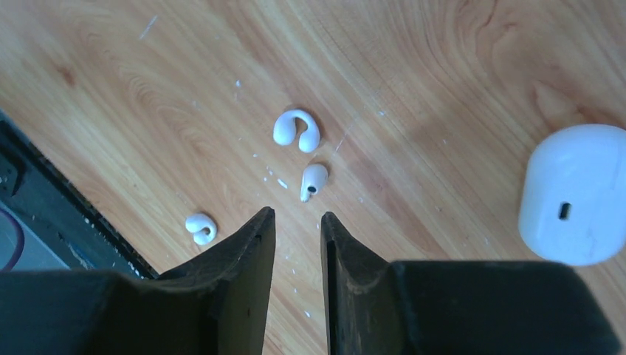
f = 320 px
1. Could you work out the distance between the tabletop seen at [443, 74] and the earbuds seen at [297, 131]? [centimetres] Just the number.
8.5
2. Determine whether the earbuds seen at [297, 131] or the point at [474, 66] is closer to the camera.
point at [474, 66]
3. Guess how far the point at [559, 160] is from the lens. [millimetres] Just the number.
130
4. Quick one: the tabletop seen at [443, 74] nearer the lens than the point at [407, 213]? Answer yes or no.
Yes
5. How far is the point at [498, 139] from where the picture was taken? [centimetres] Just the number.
15.3
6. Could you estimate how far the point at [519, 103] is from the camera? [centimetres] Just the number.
14.3
